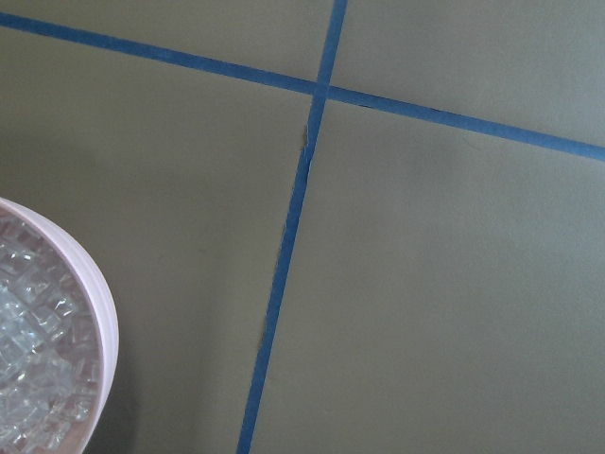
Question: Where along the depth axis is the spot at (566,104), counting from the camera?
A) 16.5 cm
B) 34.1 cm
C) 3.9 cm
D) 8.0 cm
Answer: B

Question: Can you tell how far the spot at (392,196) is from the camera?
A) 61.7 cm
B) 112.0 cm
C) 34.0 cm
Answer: C

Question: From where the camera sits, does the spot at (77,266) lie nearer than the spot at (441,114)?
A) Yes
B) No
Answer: A

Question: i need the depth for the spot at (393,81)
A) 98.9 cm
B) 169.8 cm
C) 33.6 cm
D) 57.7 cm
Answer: C

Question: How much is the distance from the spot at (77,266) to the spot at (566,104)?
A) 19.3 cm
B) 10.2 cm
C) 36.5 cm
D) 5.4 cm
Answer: C

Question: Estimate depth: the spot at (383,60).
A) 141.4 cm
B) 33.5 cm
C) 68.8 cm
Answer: B

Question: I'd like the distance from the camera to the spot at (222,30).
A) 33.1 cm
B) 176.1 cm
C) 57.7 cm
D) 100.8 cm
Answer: A

